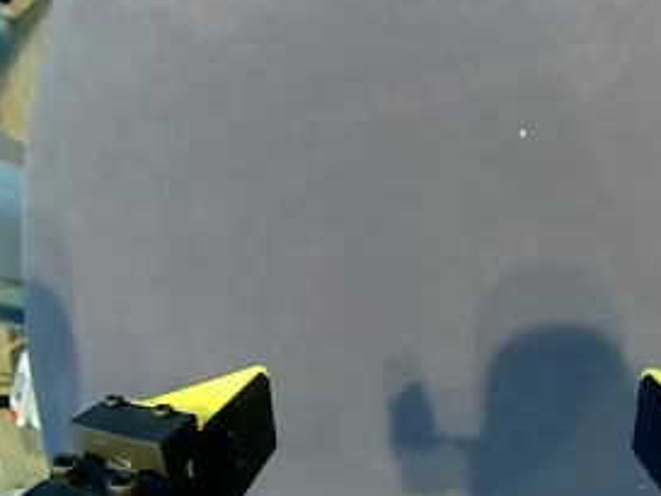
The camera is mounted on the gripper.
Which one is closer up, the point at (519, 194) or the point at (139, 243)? The point at (519, 194)
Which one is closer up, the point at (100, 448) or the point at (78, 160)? The point at (100, 448)
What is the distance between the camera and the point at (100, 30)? Roughly 15.2 in
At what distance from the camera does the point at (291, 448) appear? Roughly 10.4 in
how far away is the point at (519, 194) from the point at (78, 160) Roughly 12.8 in
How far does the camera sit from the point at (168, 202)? Roughly 12.6 in
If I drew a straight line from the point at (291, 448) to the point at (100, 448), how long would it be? Roughly 7.9 in
